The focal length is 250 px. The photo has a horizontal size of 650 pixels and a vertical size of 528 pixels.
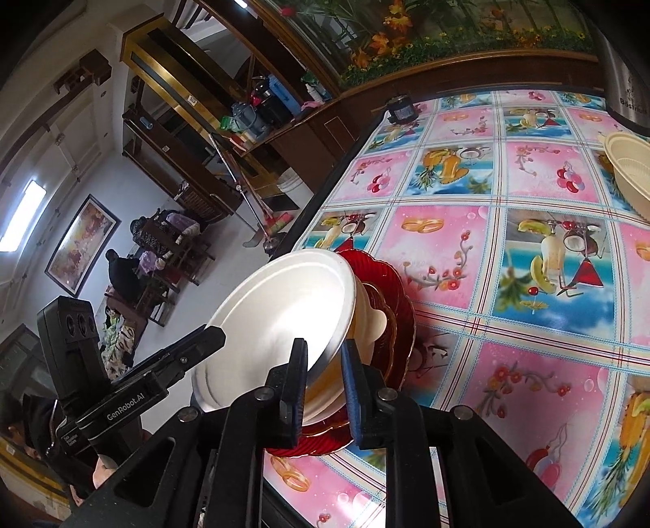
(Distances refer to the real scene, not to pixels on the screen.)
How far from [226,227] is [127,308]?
206.5 centimetres

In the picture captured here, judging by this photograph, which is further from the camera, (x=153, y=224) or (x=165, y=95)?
(x=153, y=224)

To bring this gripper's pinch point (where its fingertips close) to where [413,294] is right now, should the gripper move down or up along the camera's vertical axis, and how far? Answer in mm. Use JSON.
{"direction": "up", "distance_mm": 23}

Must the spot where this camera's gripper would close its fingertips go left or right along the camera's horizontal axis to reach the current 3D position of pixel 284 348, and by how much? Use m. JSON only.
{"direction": "left", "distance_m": 0.033}

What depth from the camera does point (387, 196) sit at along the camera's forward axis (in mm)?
339

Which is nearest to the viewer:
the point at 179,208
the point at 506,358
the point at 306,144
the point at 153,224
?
the point at 506,358

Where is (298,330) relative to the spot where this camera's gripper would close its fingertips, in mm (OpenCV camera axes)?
(-20, 5, 74)

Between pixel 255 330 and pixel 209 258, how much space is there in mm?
3221

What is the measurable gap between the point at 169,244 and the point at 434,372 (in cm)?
305.2

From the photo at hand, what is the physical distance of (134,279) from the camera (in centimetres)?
286.9

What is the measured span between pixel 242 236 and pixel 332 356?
2853 millimetres

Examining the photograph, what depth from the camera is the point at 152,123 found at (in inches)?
93.26

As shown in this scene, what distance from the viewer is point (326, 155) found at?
4.743 ft

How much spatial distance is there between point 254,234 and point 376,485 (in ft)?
8.671

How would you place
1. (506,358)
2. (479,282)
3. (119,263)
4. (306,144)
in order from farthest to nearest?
(119,263) > (306,144) > (479,282) > (506,358)

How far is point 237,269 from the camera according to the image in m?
2.368

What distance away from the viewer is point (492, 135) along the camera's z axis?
273 mm

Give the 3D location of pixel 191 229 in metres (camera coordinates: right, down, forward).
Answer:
(-1.661, -0.662, 2.846)

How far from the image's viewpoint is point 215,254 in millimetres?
3041

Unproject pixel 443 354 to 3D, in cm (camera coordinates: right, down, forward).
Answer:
(10.0, 6.0, 18.1)

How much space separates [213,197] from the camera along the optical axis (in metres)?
3.221

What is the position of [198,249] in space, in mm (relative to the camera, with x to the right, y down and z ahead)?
(-1599, -407, 2949)

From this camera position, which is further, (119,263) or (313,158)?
(119,263)

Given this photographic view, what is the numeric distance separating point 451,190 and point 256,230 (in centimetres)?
251.3

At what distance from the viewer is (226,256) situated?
276.4 centimetres

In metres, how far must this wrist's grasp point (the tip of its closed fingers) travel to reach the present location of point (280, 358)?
0.085

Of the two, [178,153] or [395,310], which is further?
[178,153]
